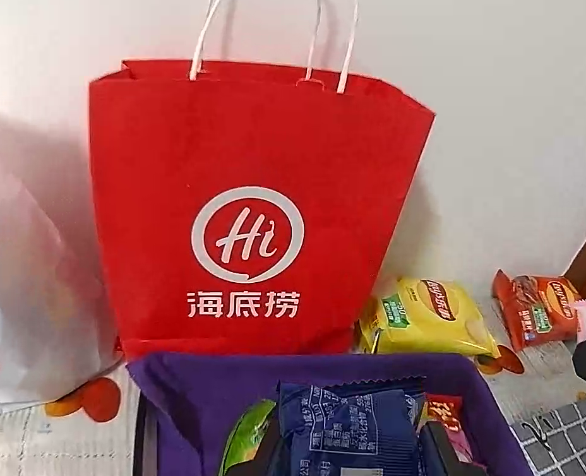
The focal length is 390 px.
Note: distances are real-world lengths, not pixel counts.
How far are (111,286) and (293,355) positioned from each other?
0.176 metres

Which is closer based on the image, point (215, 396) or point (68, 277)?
point (68, 277)

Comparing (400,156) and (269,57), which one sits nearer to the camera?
(400,156)

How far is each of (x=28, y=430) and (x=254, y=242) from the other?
0.273 m

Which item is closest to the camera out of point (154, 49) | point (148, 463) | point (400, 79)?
point (148, 463)

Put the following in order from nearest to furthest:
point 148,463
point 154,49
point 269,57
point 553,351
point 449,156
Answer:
point 148,463, point 154,49, point 269,57, point 449,156, point 553,351

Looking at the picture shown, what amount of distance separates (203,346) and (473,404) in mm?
276

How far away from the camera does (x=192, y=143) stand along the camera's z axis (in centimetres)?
24.0

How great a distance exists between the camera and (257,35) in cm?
30.4

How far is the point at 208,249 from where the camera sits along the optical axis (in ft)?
0.943

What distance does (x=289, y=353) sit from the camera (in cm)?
35.7

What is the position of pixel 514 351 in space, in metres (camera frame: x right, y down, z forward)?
(0.302, 0.146, 0.452)

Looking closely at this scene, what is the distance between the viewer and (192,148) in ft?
0.794

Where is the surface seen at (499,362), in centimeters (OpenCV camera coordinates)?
(26.6, 15.2, 43.1)

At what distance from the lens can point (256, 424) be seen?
0.253m

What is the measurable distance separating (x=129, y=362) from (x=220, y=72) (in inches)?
10.44

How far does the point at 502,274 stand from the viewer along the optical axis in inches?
20.48

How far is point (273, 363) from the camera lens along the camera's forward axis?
34.0 centimetres

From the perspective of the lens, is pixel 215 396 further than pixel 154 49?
Yes

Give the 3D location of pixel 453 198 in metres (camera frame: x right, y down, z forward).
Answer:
(0.190, -0.054, 0.444)

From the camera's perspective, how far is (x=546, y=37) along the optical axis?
32.6 centimetres

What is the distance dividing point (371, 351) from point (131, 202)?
273mm

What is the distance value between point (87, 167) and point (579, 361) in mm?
398
